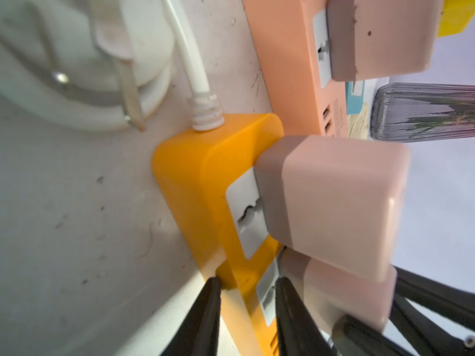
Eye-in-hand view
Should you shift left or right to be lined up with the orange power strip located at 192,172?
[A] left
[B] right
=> [A] left
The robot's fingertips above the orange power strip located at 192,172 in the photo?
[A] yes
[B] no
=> [B] no
